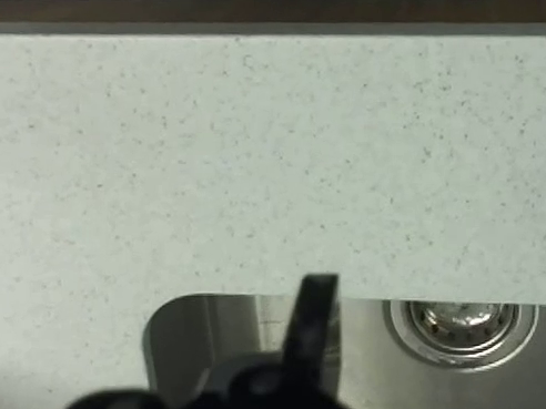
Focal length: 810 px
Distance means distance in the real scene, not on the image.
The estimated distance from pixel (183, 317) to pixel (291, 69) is 24.2 cm.
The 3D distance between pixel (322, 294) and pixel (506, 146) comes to 28.1 cm.
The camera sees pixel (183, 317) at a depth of 58.8 cm.
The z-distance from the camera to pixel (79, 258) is 49.3 cm.
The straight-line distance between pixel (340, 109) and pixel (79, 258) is 18.3 cm.
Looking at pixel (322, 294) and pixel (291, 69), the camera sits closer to pixel (322, 294).
